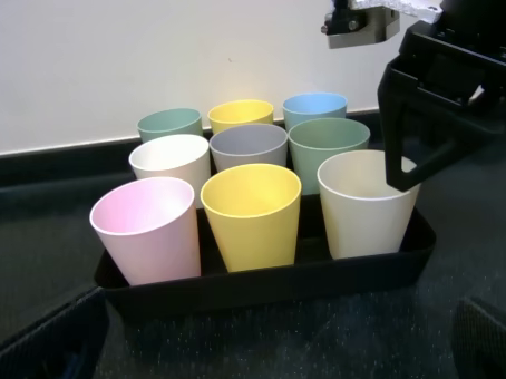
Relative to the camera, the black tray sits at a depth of 0.27m.
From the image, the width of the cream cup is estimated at 0.07m.
